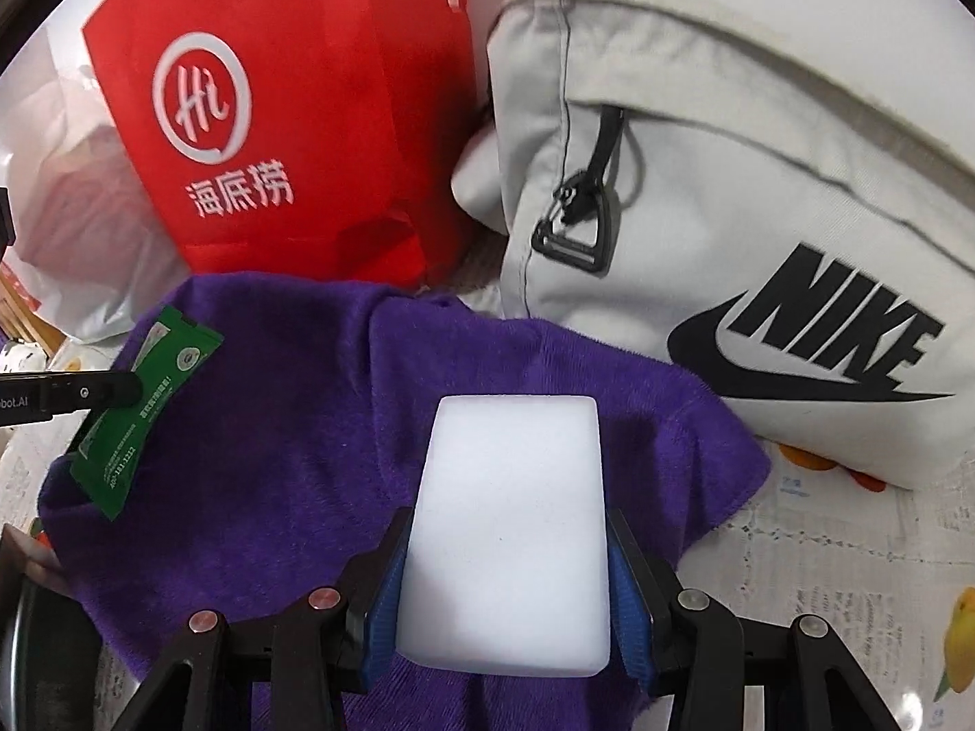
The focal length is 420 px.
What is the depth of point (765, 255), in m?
0.119
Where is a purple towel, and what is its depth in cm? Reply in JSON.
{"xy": [278, 465], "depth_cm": 18.0}
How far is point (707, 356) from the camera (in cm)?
15.1
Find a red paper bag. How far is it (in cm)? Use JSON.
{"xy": [289, 93], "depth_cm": 13.4}
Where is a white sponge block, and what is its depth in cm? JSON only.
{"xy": [506, 561], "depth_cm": 9.2}
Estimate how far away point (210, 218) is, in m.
0.204
